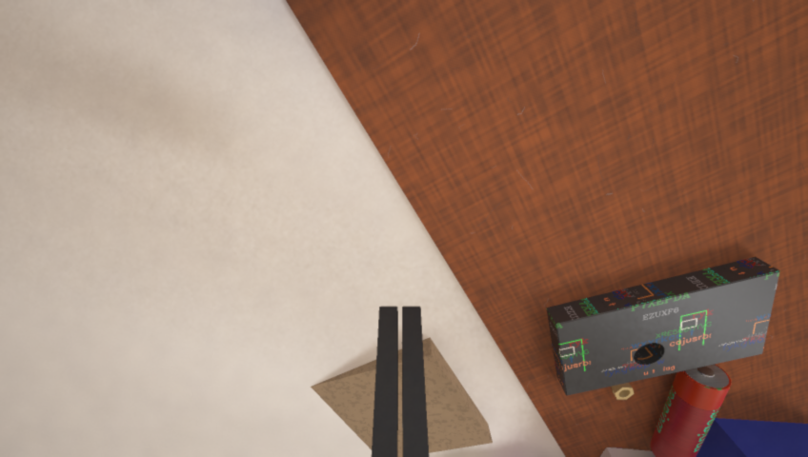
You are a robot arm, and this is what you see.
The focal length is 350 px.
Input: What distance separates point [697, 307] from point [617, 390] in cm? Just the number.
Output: 6.7
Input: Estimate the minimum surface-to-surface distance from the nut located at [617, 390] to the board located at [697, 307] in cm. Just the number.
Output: 1.3
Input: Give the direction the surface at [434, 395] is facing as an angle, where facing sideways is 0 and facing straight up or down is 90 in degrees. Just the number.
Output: 81
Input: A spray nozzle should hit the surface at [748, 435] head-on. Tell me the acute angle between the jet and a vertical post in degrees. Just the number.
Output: 90
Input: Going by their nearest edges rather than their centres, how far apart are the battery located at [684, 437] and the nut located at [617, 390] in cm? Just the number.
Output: 2.0
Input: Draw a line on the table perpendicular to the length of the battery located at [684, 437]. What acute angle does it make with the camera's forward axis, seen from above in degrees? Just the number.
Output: 86
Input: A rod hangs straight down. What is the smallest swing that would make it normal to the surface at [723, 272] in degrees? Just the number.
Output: 90
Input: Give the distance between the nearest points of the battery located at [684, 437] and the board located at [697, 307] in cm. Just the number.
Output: 0.5
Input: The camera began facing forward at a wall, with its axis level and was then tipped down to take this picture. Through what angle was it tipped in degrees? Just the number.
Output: 63
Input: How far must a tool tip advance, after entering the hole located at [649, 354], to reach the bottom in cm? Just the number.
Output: 0.9
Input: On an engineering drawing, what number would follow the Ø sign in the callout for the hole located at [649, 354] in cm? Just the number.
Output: 1.5
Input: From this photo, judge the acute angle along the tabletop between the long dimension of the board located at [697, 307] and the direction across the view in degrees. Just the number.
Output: 17
